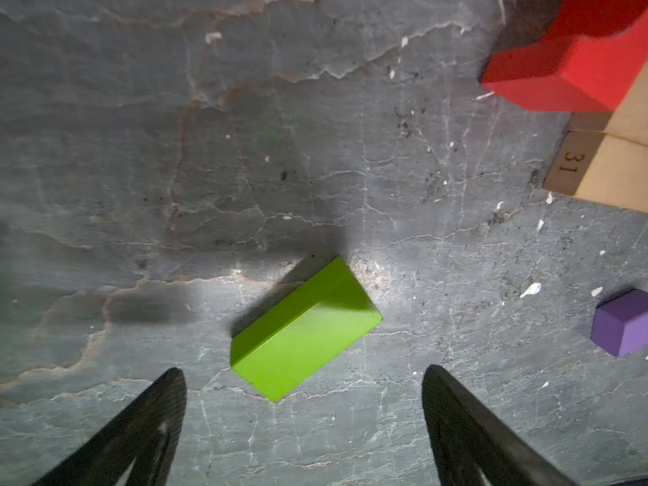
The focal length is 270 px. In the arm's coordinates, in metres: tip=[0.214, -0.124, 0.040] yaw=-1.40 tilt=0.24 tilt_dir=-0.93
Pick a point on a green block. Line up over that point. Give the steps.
Green block: pixel (304, 333)
Where the gripper would land: (292, 346)
Offset right in the image ≈ 0.005 m
Offset up in the image ≈ 0.005 m
Image right, in the arm's axes = (cos(yaw), sin(yaw)) = (cos(-1.40), sin(-1.40)) = (0.170, -0.985)
Image up, in the arm's axes = (-sin(yaw), cos(yaw)) = (0.985, 0.170)
Move = offset right × image right + offset up × image up = 0.005 × (0.170, -0.985) + 0.005 × (0.985, 0.170) = (0.006, -0.004) m
New position = tip + move = (0.214, -0.124) + (0.006, -0.004) = (0.220, -0.128) m
Distance to move = √(0.006² + (-0.004)²) = 0.007 m
Lined up before moving (within 0.02 m)? 0.007 < 0.02, so yes
